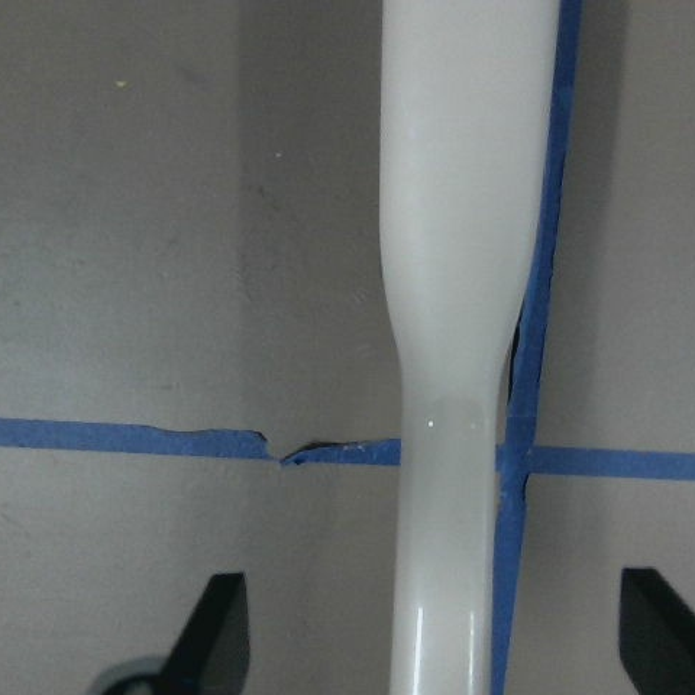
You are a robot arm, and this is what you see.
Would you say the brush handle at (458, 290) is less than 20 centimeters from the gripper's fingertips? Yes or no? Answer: yes
